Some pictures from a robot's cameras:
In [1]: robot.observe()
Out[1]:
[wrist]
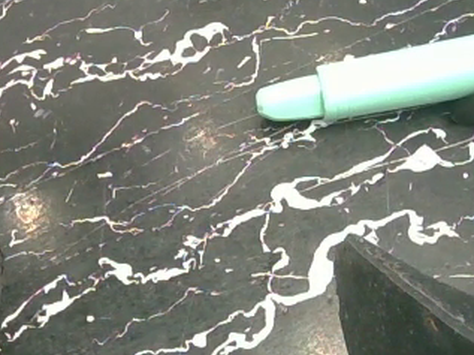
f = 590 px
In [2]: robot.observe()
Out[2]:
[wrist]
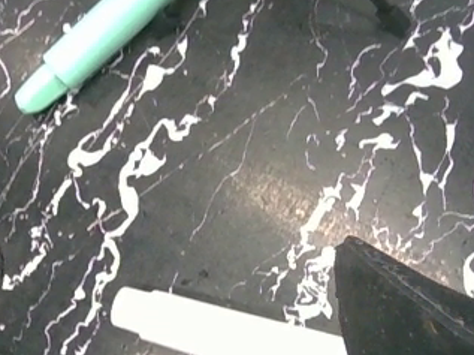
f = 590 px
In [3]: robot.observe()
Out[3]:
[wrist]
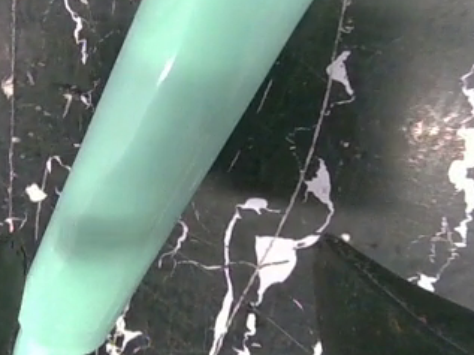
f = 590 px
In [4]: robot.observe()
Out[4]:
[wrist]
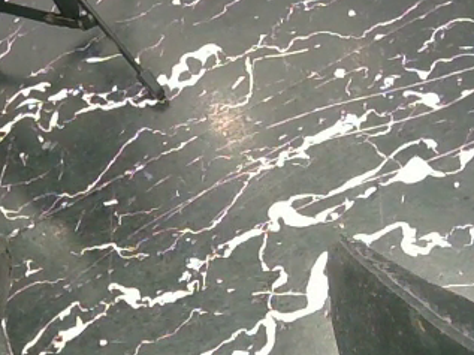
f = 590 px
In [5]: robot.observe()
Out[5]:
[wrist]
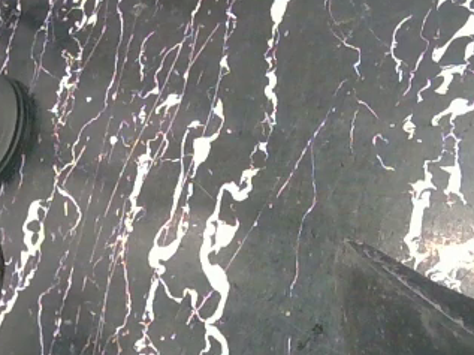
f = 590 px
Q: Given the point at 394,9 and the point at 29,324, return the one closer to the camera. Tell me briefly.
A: Looks like the point at 394,9.
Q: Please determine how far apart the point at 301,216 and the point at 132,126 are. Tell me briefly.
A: Roughly 15.3 centimeters.
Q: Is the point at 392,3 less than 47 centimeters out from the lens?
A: Yes.
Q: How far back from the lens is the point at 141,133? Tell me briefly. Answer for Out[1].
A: Depth: 35.8 centimeters.
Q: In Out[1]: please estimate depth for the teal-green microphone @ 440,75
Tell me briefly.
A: Looks like 32.5 centimeters.
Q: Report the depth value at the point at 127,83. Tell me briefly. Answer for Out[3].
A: Depth: 13.3 centimeters.
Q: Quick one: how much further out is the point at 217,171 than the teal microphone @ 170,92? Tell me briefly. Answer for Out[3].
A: Around 4.5 centimeters deeper.
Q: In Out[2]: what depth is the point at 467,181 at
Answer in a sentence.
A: Its depth is about 36.9 centimeters.
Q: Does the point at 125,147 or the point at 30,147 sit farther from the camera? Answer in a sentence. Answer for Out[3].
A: The point at 30,147 lies farther out.
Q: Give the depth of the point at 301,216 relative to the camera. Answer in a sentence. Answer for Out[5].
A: I'd estimate 35.0 centimeters.
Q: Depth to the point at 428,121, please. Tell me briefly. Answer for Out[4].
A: Approximately 35.5 centimeters.
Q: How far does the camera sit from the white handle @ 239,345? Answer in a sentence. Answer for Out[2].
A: Its depth is about 33.7 centimeters.
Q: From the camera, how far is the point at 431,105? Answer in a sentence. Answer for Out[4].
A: The camera is 35.9 centimeters from the point at 431,105.
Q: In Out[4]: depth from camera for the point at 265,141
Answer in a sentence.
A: That's 36.6 centimeters.
